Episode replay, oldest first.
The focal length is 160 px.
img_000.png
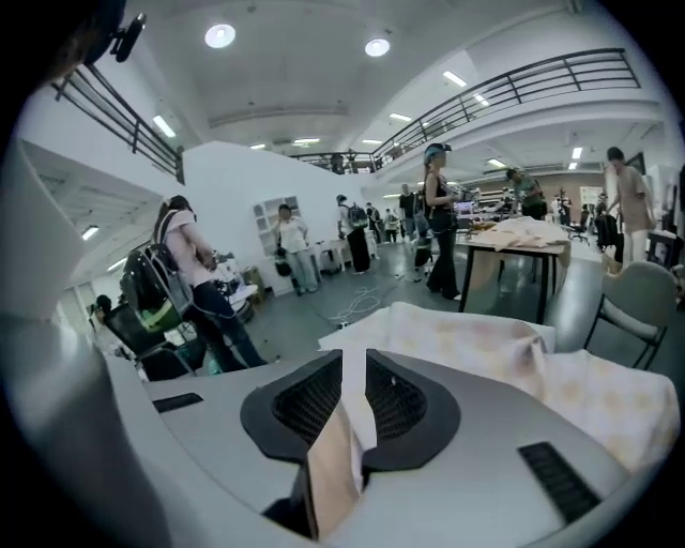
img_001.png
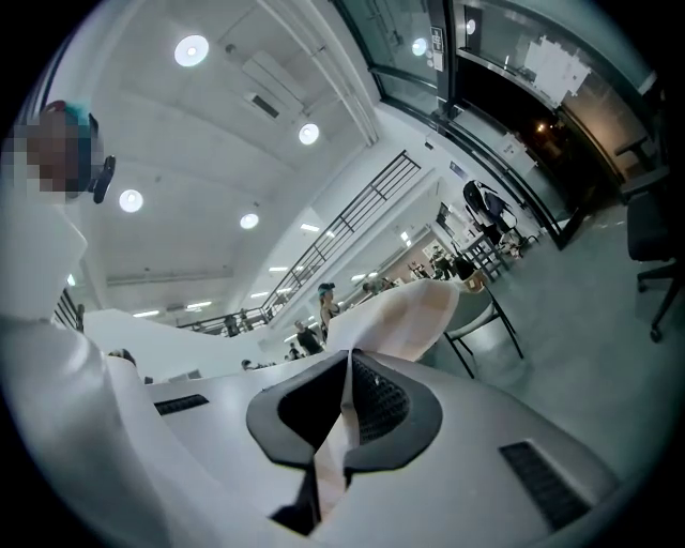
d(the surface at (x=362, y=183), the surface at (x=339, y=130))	2.1 metres
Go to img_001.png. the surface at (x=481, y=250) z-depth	2.6 metres
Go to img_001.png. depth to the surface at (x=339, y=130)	4.2 metres
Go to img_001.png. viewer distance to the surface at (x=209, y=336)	3.0 metres
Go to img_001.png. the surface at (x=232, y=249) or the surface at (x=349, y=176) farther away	the surface at (x=232, y=249)
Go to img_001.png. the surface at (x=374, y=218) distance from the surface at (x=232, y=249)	5.8 metres
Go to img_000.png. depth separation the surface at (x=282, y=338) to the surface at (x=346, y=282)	1.3 metres
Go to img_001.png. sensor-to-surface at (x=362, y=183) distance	4.5 metres
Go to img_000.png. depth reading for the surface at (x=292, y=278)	3.2 metres
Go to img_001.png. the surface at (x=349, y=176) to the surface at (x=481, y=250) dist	4.2 metres
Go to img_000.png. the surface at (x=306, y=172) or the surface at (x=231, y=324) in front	the surface at (x=231, y=324)
